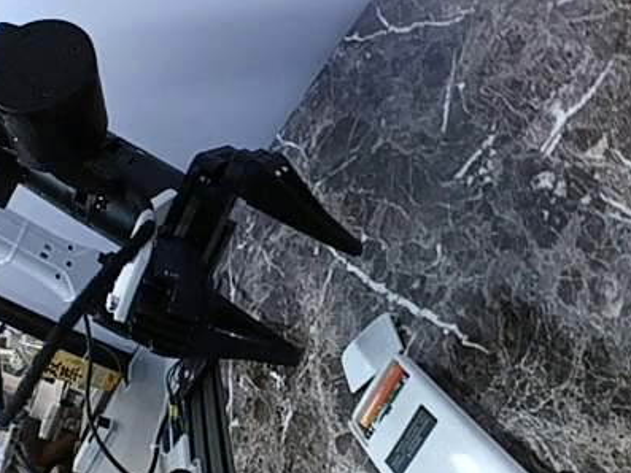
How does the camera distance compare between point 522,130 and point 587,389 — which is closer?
point 587,389

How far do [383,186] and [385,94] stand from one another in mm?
122

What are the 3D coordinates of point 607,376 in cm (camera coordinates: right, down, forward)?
(12.0, 5.9, 19.8)

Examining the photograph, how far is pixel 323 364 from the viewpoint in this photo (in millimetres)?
391

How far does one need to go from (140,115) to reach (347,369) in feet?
1.720

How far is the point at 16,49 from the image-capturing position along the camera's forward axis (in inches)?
8.98

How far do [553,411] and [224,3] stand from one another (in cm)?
65.3

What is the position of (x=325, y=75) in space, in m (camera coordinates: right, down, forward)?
(0.010, -0.210, 0.690)

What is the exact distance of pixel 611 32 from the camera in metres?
0.276

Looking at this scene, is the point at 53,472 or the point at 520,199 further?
the point at 53,472

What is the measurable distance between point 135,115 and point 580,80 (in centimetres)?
60.4

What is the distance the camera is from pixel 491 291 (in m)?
0.279

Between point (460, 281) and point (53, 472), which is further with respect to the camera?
point (53, 472)

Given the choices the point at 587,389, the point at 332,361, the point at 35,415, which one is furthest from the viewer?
the point at 35,415

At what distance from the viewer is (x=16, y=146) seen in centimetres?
24.9

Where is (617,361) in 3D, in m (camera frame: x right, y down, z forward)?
(0.124, 0.053, 0.197)

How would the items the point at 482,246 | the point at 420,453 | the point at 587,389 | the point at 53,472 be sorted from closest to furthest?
the point at 587,389 < the point at 420,453 < the point at 482,246 < the point at 53,472

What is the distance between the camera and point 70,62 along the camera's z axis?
23.1 cm

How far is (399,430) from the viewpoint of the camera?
0.266 m

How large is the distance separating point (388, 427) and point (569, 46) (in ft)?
0.836

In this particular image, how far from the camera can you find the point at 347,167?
1.648 feet

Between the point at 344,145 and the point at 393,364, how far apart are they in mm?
281

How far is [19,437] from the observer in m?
3.045
